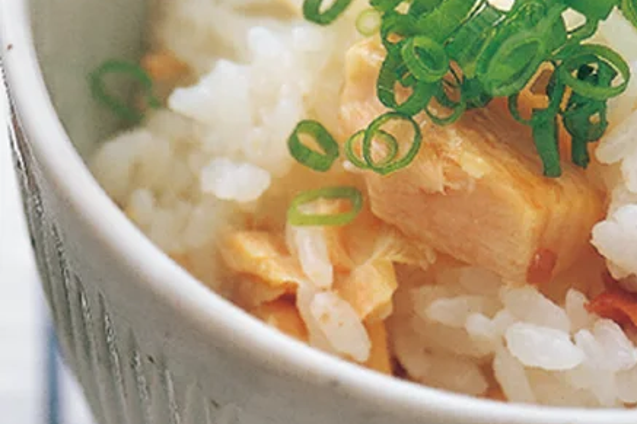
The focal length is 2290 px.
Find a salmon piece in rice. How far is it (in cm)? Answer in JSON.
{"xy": [475, 187], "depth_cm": 23.1}
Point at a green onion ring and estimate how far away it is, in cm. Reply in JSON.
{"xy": [601, 63], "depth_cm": 23.8}
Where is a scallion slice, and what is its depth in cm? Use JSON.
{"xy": [325, 216], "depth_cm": 24.2}
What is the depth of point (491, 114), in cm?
24.2
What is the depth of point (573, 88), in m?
0.236
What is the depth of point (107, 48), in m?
0.261
